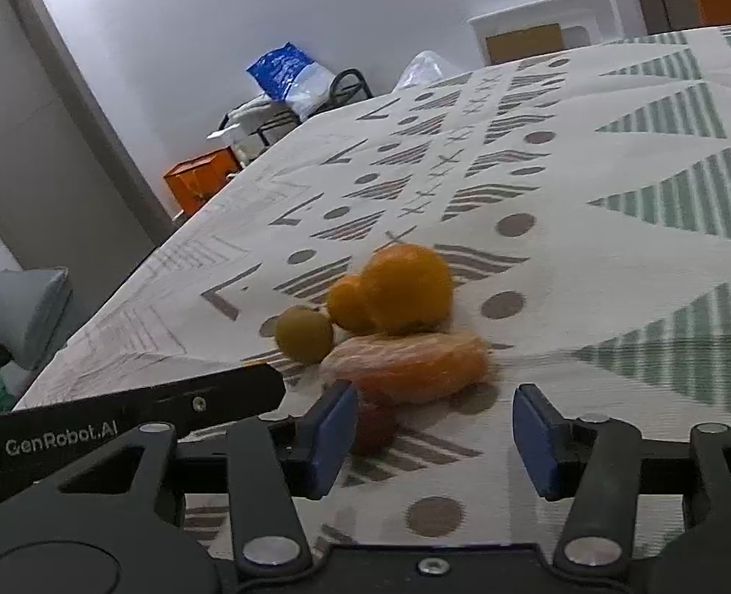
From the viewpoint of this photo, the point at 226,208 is 46 cm away.
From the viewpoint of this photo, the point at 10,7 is 199 cm away.
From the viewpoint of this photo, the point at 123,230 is 264 cm away.
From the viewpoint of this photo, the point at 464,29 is 157 cm away.
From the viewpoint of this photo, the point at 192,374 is 28 cm away.
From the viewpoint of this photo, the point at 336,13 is 172 cm away.
